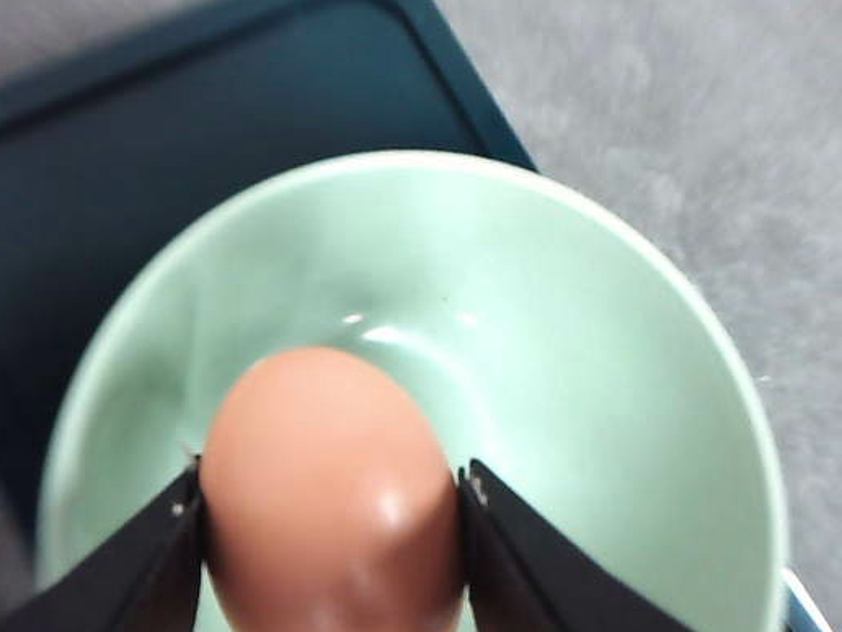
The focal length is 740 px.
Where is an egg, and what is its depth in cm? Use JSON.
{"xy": [328, 482], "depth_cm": 10.2}
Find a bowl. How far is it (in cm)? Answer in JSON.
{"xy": [565, 360], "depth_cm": 17.6}
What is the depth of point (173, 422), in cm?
16.4
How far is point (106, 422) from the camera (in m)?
0.140
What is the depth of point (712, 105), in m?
0.235
